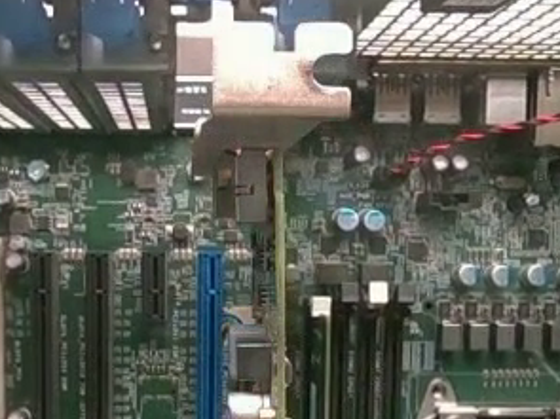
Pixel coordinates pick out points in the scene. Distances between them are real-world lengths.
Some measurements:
The segment joining the spot at (494, 251) and the spot at (483, 118) has a length of 5.5 cm.
In camera coordinates, the spot at (12, 146) has a depth of 27.0 cm.
In this image, the depth of the spot at (483, 118) is roughly 26.7 cm.
Looking through the camera, the spot at (44, 171) is about 26.9 cm away.
The distance from the camera to the spot at (494, 251) is 29.3 cm.
